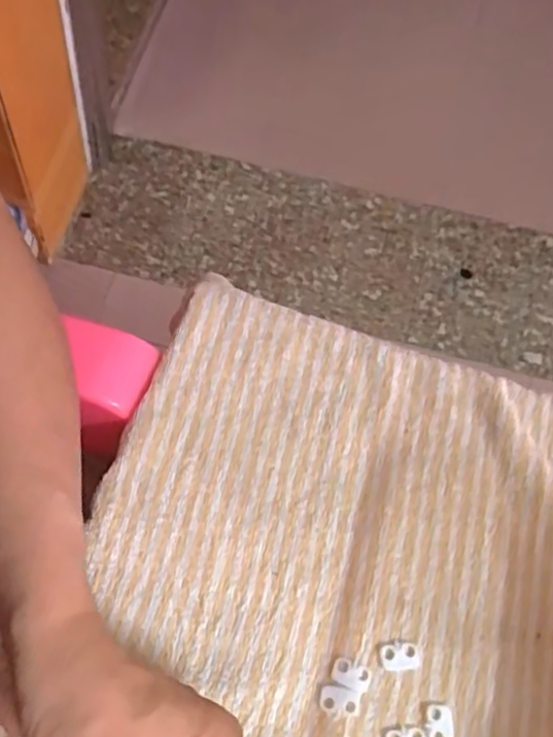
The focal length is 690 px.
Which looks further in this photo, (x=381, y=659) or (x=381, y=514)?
(x=381, y=514)

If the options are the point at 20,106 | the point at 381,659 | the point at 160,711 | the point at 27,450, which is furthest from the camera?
the point at 20,106

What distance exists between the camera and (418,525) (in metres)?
0.36

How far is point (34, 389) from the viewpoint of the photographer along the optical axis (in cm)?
31.3

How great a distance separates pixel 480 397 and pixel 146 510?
19.4 centimetres

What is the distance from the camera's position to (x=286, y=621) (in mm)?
331

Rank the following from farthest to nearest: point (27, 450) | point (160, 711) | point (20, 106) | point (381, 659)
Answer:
point (20, 106), point (381, 659), point (27, 450), point (160, 711)

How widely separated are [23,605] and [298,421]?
0.18 metres

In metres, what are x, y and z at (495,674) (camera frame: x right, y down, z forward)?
(0.106, 0.150, 0.338)

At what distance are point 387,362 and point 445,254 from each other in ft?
2.38

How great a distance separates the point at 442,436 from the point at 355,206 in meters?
0.77

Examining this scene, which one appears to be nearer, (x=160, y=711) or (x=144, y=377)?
(x=160, y=711)

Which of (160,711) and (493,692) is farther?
(493,692)

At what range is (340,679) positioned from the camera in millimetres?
320

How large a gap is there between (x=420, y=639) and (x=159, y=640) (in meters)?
0.13

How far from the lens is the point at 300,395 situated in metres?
0.39

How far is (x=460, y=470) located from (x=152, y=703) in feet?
0.69

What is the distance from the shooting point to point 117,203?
3.453ft

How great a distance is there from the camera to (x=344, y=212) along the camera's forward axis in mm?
1093

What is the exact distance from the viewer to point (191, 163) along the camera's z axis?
1084 mm

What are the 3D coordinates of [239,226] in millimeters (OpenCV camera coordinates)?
(-59, -205, 1060)

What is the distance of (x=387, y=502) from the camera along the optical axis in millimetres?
367

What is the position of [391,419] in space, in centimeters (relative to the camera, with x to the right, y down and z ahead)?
(6.2, 2.9, 39.2)
